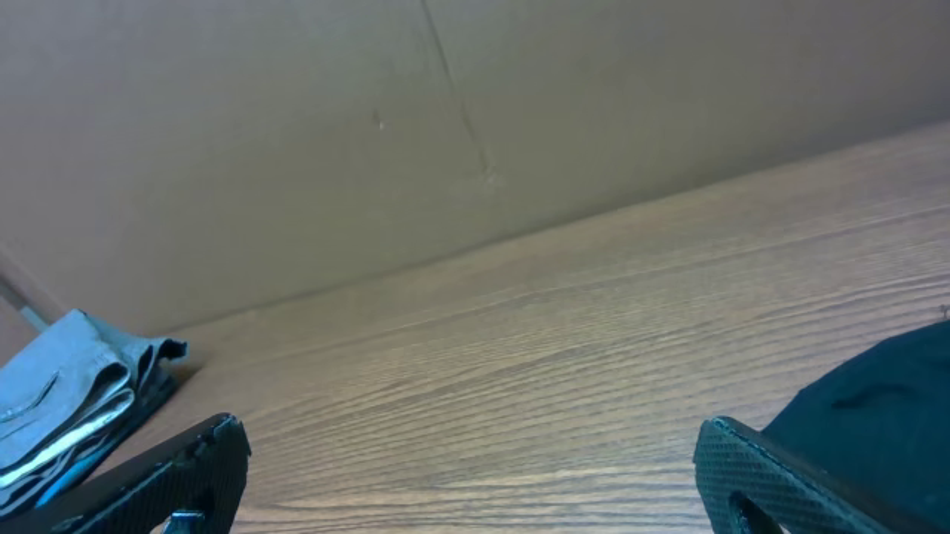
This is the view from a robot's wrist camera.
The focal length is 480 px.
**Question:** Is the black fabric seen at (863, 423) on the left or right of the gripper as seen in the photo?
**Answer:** Right.

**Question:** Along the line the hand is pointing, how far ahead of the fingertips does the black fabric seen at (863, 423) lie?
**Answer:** About 12.2 centimeters.

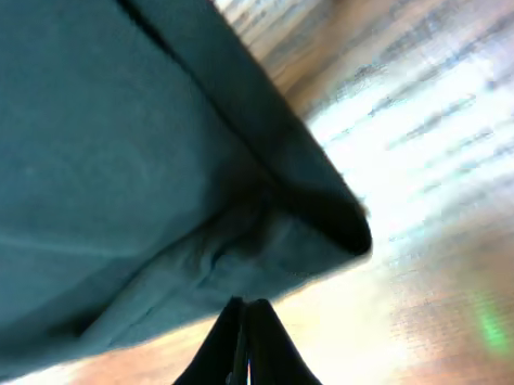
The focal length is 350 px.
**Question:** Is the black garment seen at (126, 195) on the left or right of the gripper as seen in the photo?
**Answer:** Left.

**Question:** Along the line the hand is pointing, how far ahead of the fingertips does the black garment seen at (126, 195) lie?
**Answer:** About 3.4 centimeters.

